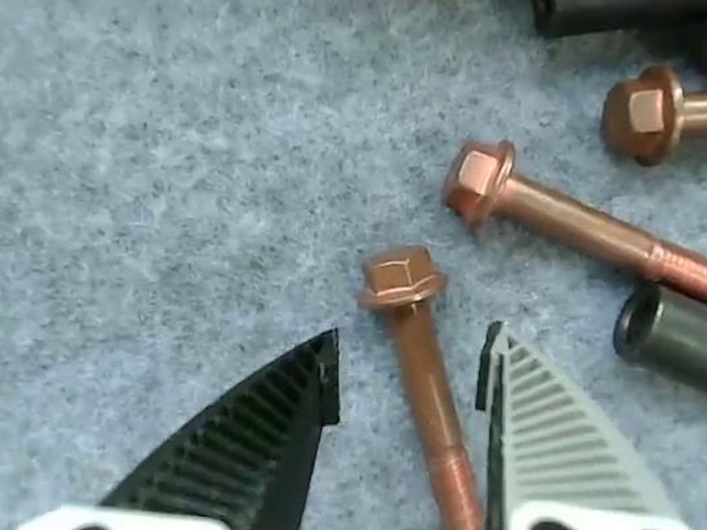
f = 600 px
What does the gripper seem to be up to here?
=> It seems to be lining up to pick up one of the loose parts lying on the surface.
Could you tell me how far apart the copper bolt @ (421, 391) and the spot @ (145, 138) really are?
=> 82 mm.
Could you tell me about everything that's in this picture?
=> Several metallic fasteners and dark cylindrical pieces, at least one of them hollow, lie on a mottled blue-grey, felt-like surface. Two ribbed gripper fingers, one black and one looking pale grey, reach in from the bottom edge. Most of the loose parts are towards the right, leaving the left side of the surface mostly bare.
how far away is point (419, 355) from the camera in this shot
=> 127 mm.
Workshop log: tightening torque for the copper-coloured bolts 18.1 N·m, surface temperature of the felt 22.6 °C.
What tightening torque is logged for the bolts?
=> 18.1 N·m
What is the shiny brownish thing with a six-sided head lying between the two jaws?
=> It is a copper-coloured flanged hex bolt with a partly threaded shank.
